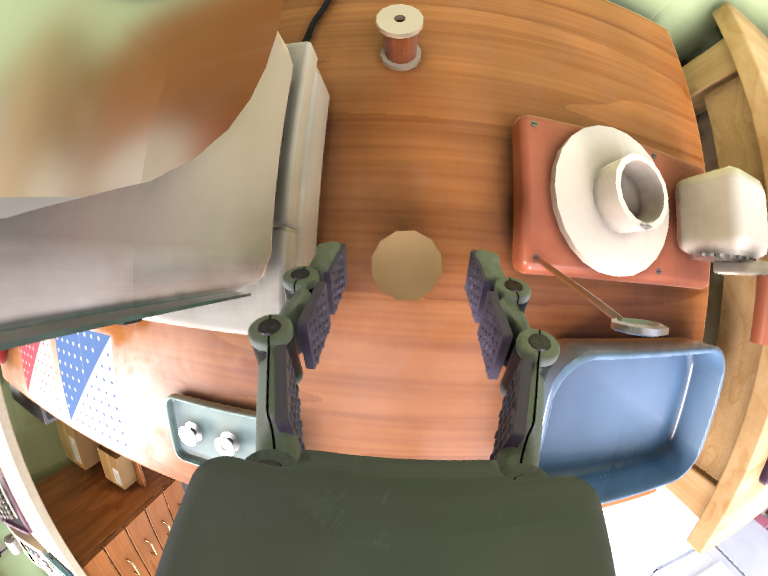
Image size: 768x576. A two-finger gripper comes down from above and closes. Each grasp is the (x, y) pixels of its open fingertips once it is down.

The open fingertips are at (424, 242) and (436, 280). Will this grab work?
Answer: No

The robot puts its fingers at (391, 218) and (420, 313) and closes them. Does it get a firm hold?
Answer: Yes

